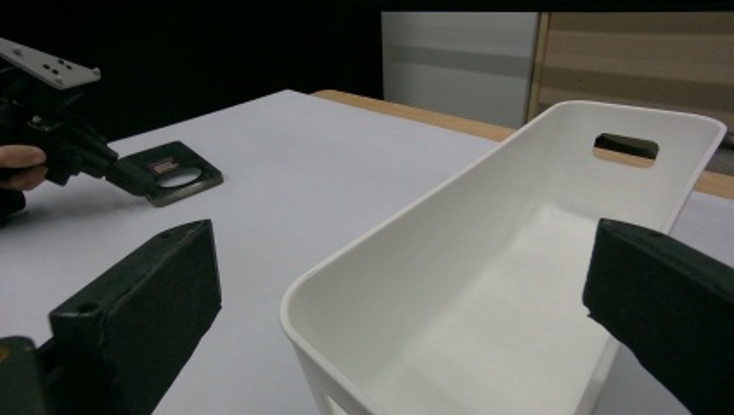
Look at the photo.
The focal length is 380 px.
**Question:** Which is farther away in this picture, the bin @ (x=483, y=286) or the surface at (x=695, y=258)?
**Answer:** the bin @ (x=483, y=286)

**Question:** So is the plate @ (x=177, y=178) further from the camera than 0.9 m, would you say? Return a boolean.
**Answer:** false

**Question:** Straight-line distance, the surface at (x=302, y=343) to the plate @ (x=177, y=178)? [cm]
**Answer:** 38.7 cm

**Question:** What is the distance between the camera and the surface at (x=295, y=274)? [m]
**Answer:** 0.288 m

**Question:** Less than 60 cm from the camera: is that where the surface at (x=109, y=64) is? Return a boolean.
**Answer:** false

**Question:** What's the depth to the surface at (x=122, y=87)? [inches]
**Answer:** 41.1 in

